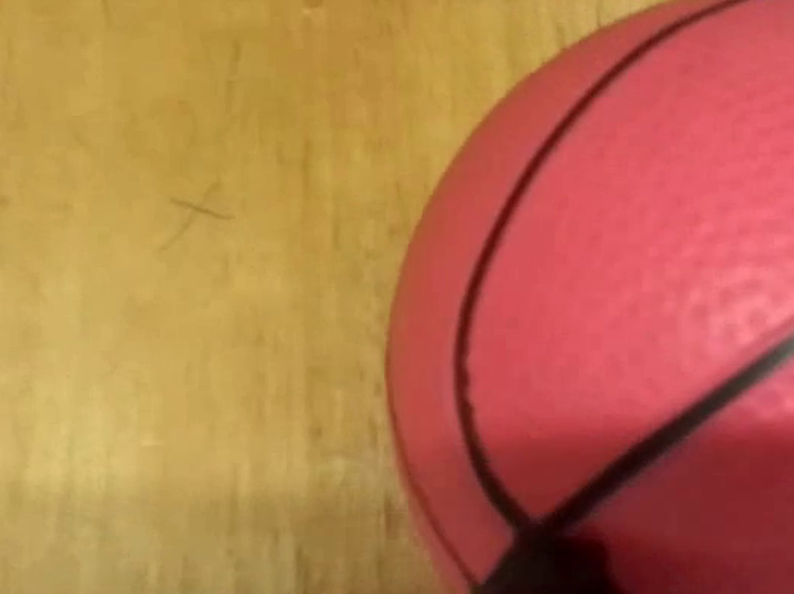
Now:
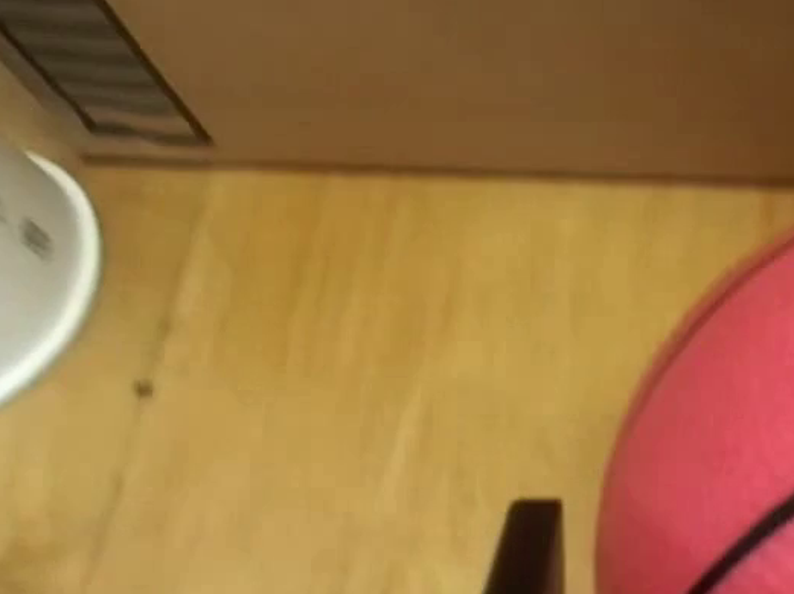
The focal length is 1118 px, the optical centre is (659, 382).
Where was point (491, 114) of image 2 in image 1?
out of view
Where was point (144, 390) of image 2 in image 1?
out of view
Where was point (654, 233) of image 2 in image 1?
out of view
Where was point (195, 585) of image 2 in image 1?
out of view
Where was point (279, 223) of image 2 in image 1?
out of view
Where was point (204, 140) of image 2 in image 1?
out of view
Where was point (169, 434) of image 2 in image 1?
out of view
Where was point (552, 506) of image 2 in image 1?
on the gripper
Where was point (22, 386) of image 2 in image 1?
out of view
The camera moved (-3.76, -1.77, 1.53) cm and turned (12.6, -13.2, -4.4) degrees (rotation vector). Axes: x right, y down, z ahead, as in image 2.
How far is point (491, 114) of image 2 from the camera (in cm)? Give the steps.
Same point in image 1: out of view, so can't triangulate
Depth by eye ≈ 27.1 cm
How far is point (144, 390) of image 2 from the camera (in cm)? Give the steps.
Same point in image 1: out of view, so can't triangulate
Depth by eye ≈ 27.8 cm
